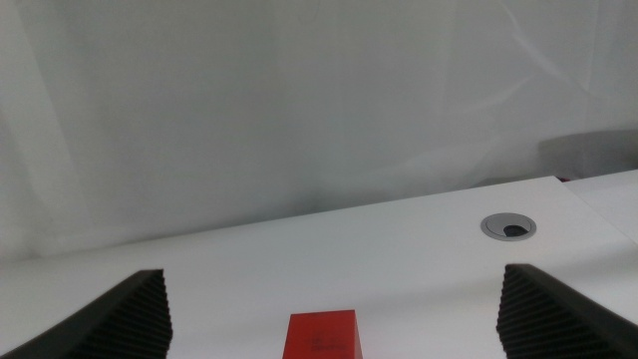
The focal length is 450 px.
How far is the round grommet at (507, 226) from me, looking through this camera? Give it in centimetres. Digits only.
50.3
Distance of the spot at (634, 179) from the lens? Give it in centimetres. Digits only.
58.1
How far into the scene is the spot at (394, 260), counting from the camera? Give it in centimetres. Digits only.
47.9
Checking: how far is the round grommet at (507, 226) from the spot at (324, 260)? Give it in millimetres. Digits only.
208
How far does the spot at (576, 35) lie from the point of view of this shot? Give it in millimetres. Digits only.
572
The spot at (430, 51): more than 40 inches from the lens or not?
no
